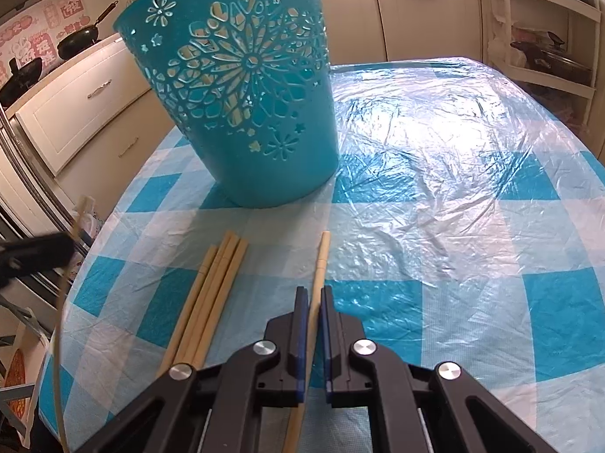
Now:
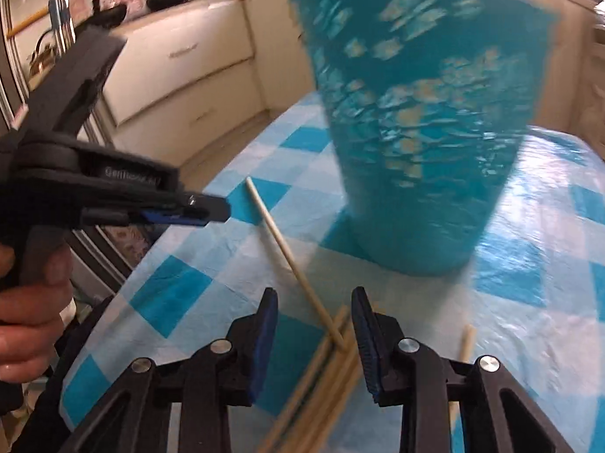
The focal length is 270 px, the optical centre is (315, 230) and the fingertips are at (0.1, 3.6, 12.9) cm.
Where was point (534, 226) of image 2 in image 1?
[403, 136]
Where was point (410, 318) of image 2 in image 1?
[266, 241]
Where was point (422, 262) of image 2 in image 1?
[277, 193]
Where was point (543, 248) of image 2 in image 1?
[413, 152]
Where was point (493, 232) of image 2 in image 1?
[354, 153]
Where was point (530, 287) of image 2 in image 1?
[399, 186]
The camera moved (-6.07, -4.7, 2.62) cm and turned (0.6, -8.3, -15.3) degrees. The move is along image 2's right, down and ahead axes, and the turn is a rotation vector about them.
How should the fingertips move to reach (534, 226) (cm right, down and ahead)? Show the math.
Same point in image 1: (403, 136)
Lens distortion: too large to triangulate
Depth ≈ 16.9 cm
Right of the camera ≈ 18.1 cm
Down from the camera ≈ -0.3 cm
Offset = (right, down, depth) - fingertips = (18.1, -0.3, 16.9) - (0.1, 3.6, 12.9) = (18.0, -3.9, 4.0) cm
If I closed now, would that point be between the fingertips? no
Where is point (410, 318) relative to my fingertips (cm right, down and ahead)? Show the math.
Same point in image 1: (266, 241)
Lens distortion: too large to triangulate
Depth ≈ 14.3 cm
Right of the camera ≈ 5.5 cm
Down from the camera ≈ 5.1 cm
Offset = (right, down, depth) - fingertips = (5.5, 5.1, 14.3) - (0.1, 3.6, 12.9) = (5.4, 1.5, 1.4) cm
If I closed now, would that point be between the fingertips? no
